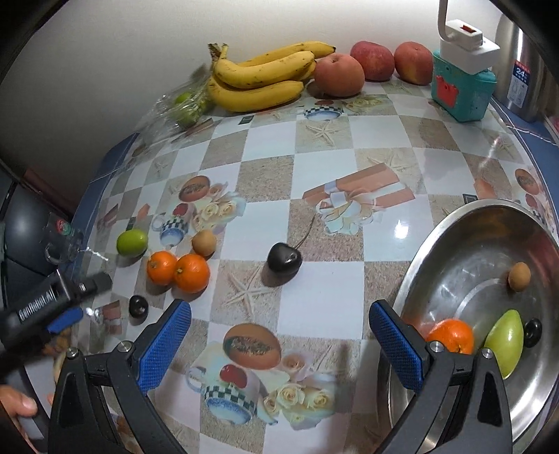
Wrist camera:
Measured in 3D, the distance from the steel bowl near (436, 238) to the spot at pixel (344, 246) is 7.7 cm.
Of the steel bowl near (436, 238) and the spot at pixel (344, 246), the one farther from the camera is the spot at pixel (344, 246).
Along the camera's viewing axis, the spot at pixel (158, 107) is 37.8 cm out.
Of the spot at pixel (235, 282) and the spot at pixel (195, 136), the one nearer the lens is the spot at pixel (235, 282).
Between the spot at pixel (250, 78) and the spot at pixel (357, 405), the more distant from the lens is the spot at pixel (250, 78).
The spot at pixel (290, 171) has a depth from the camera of 21.9 cm.
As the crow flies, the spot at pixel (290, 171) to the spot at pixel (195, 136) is 20.6 cm.
